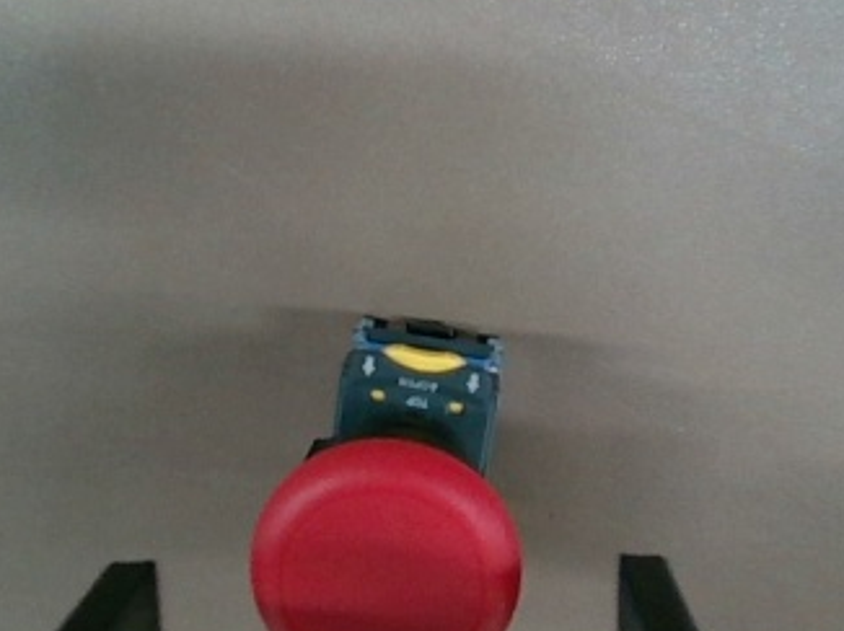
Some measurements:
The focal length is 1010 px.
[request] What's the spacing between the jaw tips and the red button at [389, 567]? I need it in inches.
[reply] Roughly 1.2 inches
